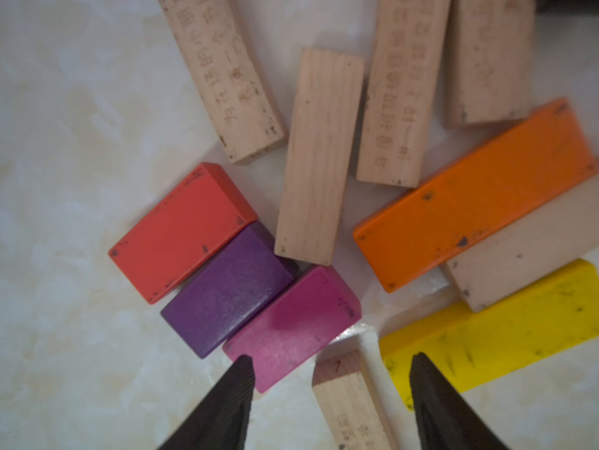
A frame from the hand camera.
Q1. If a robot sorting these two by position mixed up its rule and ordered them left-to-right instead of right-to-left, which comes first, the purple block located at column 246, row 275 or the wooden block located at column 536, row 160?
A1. The purple block.

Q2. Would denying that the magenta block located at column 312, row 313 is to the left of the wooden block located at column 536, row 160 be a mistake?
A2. Yes.

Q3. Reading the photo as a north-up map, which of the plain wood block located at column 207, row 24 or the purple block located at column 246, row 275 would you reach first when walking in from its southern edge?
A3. The purple block.

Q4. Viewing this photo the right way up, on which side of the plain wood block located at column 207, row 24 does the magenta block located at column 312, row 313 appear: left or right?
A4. Right.

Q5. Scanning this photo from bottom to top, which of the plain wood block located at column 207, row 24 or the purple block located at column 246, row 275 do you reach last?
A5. The plain wood block.

